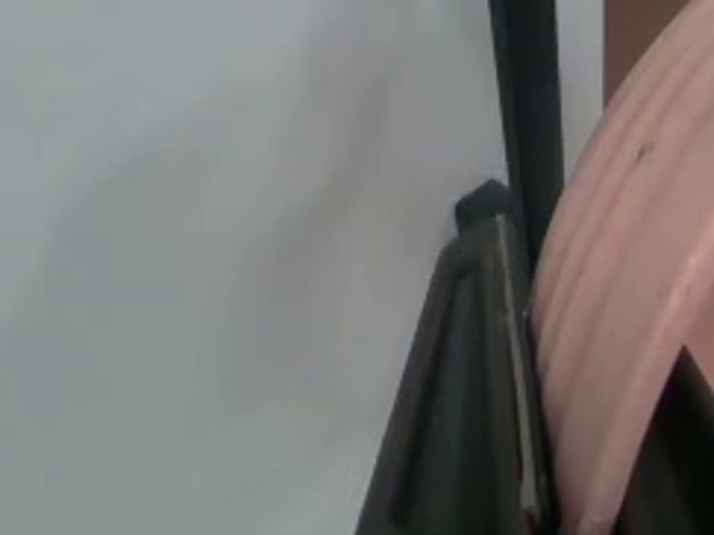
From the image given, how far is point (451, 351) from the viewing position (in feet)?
0.312

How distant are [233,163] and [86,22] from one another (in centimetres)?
3.9

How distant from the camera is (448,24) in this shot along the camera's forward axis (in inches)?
7.18

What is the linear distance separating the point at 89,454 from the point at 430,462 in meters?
0.127

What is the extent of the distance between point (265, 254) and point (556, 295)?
0.336ft

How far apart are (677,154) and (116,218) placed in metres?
0.106

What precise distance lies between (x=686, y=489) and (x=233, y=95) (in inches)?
4.22

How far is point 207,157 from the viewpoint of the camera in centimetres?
16.8

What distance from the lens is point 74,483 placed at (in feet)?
0.643

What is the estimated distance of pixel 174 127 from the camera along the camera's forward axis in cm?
16.0

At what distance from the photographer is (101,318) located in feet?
0.575

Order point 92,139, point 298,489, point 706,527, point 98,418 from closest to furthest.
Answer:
1. point 706,527
2. point 92,139
3. point 98,418
4. point 298,489

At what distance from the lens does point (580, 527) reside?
77 millimetres

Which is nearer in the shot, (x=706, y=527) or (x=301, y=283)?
(x=706, y=527)

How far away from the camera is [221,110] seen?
0.164 metres

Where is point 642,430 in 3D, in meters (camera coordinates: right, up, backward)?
(0.022, -0.013, -0.075)

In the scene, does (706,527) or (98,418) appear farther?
(98,418)

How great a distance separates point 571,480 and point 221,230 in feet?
0.366

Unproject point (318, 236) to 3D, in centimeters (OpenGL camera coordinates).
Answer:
(-0.7, 0.6, -19.7)

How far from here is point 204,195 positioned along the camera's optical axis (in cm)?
17.3

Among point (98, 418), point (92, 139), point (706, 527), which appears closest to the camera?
point (706, 527)

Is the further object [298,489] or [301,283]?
[298,489]

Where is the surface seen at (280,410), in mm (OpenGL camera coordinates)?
(-17, -33, -224)
